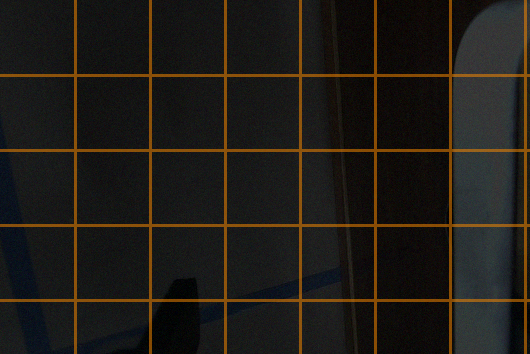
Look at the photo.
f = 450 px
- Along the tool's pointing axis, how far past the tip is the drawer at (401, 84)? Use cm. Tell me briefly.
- 4.1 cm or so.
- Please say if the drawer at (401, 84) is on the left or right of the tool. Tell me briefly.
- The answer is right.
